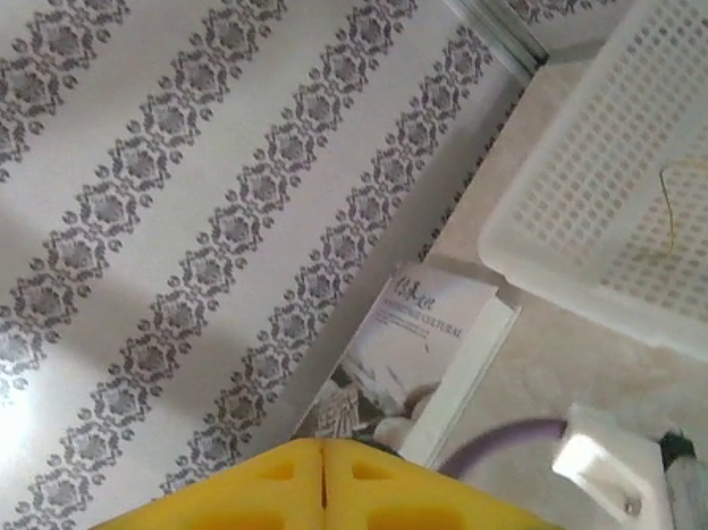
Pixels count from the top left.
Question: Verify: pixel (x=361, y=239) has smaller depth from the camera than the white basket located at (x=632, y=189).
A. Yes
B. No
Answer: B.

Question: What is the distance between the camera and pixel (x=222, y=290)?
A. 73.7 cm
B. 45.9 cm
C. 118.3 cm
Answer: A.

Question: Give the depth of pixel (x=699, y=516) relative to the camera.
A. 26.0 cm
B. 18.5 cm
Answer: B.

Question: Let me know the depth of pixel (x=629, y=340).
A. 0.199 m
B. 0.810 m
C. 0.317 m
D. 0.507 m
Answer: D.

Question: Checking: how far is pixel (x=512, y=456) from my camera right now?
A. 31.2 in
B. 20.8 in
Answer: B.

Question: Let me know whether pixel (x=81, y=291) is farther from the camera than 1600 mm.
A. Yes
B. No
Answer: B.

